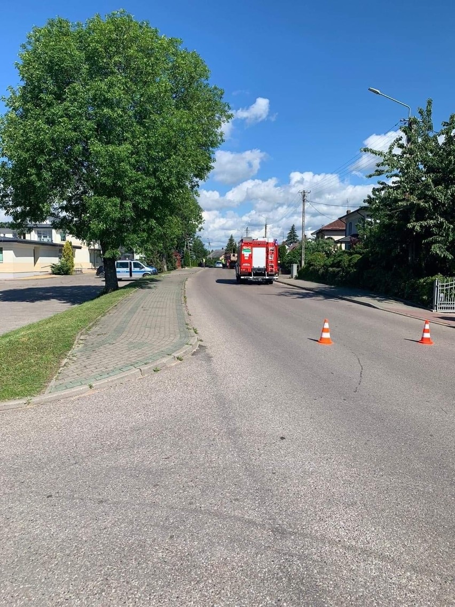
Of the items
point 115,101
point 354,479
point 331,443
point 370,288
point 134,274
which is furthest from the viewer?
point 134,274

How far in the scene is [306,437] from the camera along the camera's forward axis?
439cm

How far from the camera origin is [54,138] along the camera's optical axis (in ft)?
51.9

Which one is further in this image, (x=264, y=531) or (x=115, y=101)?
(x=115, y=101)

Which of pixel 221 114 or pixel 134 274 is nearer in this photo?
pixel 221 114

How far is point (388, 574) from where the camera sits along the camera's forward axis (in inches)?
98.7

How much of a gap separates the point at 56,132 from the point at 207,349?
11.7 metres

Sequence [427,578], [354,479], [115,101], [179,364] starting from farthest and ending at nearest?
[115,101] > [179,364] > [354,479] > [427,578]

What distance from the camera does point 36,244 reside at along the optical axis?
1812 inches

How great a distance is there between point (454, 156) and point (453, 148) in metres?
0.34

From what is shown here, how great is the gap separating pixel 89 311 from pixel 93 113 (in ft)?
29.4

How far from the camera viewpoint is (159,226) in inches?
742

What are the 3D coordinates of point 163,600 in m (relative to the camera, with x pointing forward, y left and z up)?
(2.30, 0.35, -1.62)

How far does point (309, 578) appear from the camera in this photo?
247 centimetres

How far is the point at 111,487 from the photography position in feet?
11.3

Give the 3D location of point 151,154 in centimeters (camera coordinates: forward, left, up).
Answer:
(1664, 300, 586)

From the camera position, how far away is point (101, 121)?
16.7m

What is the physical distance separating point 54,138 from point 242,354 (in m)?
12.3

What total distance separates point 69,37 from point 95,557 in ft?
71.1

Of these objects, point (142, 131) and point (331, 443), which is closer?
point (331, 443)

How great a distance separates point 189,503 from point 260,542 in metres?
0.67

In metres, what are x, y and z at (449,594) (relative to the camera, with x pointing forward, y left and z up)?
(2.36, -1.24, -1.63)

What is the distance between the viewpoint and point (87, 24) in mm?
19484
